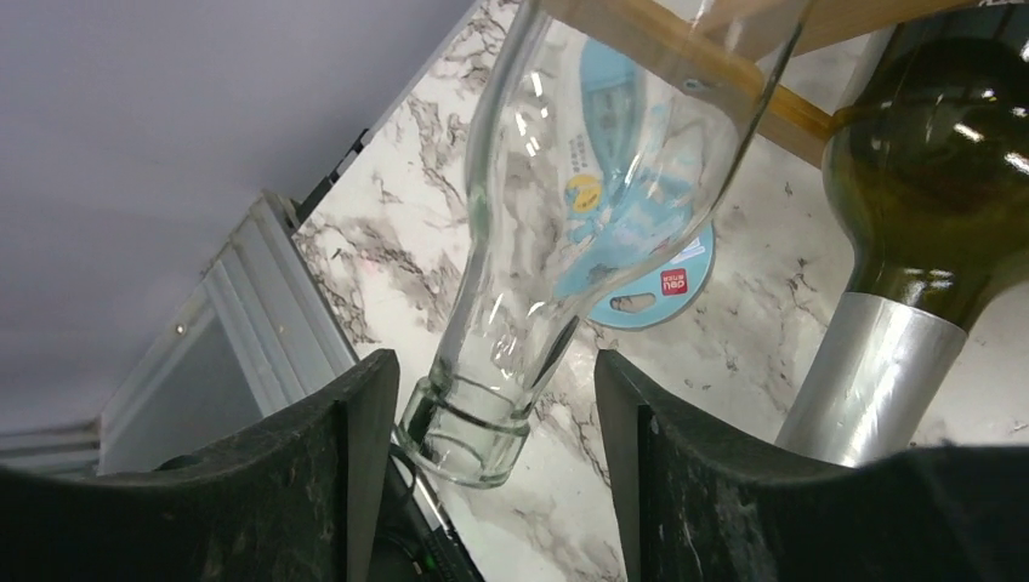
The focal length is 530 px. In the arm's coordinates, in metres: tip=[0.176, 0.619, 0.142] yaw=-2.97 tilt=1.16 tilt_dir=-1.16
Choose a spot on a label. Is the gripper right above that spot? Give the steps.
Label: pixel (674, 278)
Going straight down, the gripper lands at: (626, 383)
Offset right in the picture ≈ 0.027 m
Offset up in the picture ≈ 0.047 m
Picture right, in the arm's axes = (cos(yaw), sin(yaw)) = (cos(-2.97), sin(-2.97)) = (-0.985, -0.171)
Picture up, in the arm's axes = (-sin(yaw), cos(yaw)) = (0.171, -0.985)
Move = offset right · picture right + offset up · picture up = 0.027 · (-0.985, -0.171) + 0.047 · (0.171, -0.985) = (-0.019, -0.051) m
Goal = tip + move = (0.176, 0.619) + (-0.019, -0.051) = (0.157, 0.568) m
Length of the move = √((-0.019)² + (-0.051)²) = 0.054 m
Lined up (within 0.02 m)? 0.054 ≥ 0.02, so no
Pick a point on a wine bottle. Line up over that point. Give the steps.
Wine bottle: pixel (927, 150)
Going straight down, the gripper lands at: (626, 383)
Offset right in the picture ≈ 0.109 m
Offset up in the picture ≈ 0.047 m
Picture right, in the arm's axes = (cos(yaw), sin(yaw)) = (cos(-2.97), sin(-2.97)) = (-0.985, -0.171)
Picture up, in the arm's axes = (-sin(yaw), cos(yaw)) = (0.171, -0.985)
Move = offset right · picture right + offset up · picture up = 0.109 · (-0.985, -0.171) + 0.047 · (0.171, -0.985) = (-0.099, -0.065) m
Goal = tip + move = (0.176, 0.619) + (-0.099, -0.065) = (0.077, 0.554) m
Length of the move = √((-0.099)² + (-0.065)²) = 0.118 m
Lined up before moving (within 0.02 m)? 0.118 ≥ 0.02, so no
